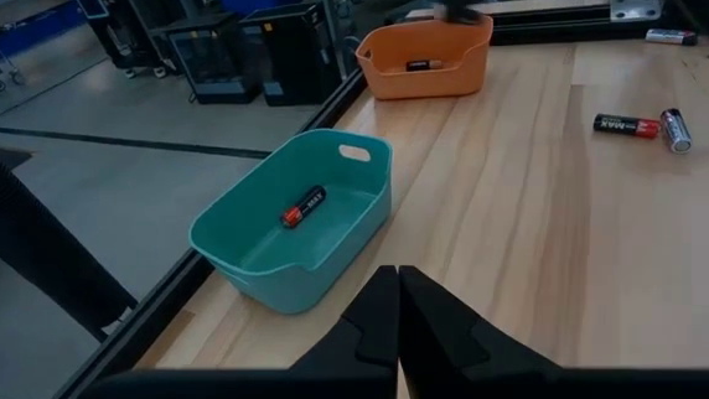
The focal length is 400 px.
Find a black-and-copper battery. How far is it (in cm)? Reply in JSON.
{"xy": [314, 197], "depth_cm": 36.3}
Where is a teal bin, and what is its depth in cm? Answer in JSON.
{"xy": [311, 161], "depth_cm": 36.3}
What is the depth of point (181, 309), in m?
0.31
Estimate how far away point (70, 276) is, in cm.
102.8
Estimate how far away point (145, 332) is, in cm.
29.0
